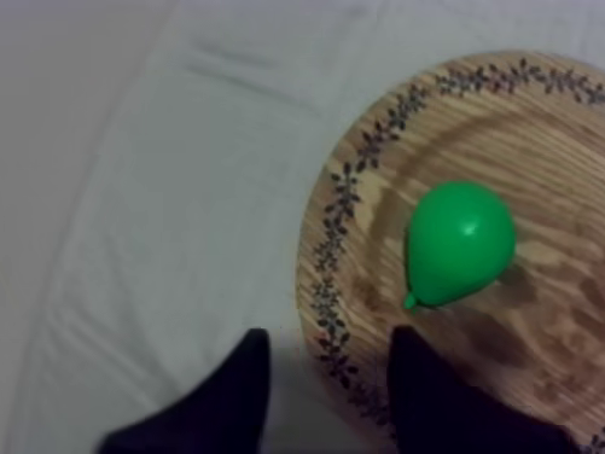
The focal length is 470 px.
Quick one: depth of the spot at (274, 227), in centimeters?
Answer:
38.4 centimeters.
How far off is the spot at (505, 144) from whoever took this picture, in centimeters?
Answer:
31.7 centimeters.
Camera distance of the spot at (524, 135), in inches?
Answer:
12.3 inches.
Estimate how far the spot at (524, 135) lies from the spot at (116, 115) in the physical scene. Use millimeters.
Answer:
366 millimeters.
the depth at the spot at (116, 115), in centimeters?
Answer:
42.3 centimeters.
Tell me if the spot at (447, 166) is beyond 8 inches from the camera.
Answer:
Yes.
